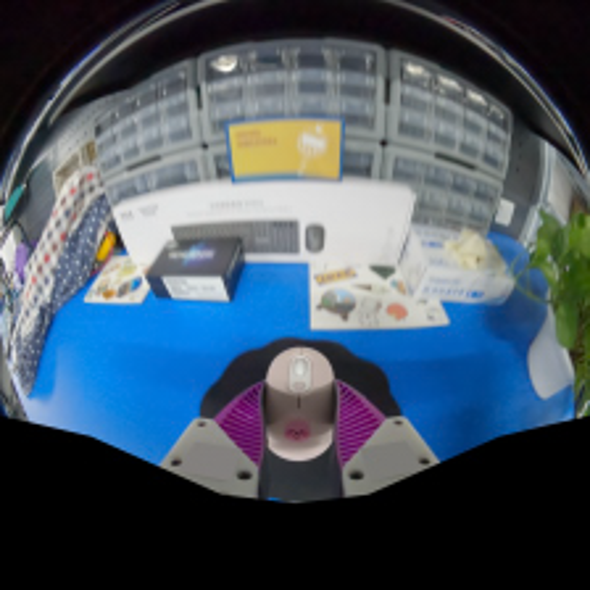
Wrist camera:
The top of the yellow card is 23.0 cm above the table.
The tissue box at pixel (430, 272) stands 7.2 cm high.
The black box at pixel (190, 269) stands 5.6 cm high.
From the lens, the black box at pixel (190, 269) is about 31.1 cm away.
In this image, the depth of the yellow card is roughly 25.2 cm.
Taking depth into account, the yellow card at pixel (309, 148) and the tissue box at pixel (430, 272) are 23.4 cm apart.
